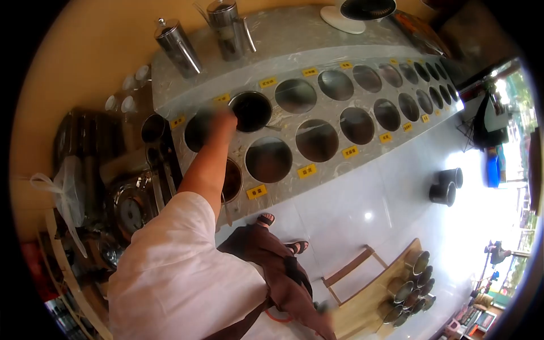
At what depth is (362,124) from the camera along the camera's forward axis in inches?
30.62

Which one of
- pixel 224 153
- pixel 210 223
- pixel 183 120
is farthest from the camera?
pixel 183 120

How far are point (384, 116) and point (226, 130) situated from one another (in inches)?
30.97

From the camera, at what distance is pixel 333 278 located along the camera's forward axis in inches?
46.91

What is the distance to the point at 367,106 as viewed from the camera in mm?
577

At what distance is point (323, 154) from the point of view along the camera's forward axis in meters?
0.728

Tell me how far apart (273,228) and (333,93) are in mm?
956

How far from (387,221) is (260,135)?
160.3 cm

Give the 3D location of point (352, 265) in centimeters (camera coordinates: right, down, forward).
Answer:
(63.6, 78.8, 119.8)

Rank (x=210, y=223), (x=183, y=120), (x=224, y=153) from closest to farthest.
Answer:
1. (x=210, y=223)
2. (x=224, y=153)
3. (x=183, y=120)

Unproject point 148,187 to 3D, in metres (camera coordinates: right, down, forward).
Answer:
(-0.366, 0.047, 0.404)

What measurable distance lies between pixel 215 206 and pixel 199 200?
6.4 cm

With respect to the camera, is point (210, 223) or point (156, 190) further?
point (156, 190)

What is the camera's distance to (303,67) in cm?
56.4

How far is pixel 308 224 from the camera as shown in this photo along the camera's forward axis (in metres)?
1.262

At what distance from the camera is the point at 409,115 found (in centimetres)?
76.7

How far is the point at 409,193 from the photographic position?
138.9 cm

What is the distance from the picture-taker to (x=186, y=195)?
24.3 cm

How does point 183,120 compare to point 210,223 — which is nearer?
point 210,223

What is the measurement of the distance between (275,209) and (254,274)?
3.428ft

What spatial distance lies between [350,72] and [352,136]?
33.0 centimetres

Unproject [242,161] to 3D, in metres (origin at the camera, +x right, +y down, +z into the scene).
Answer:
(-0.104, -0.030, 0.536)
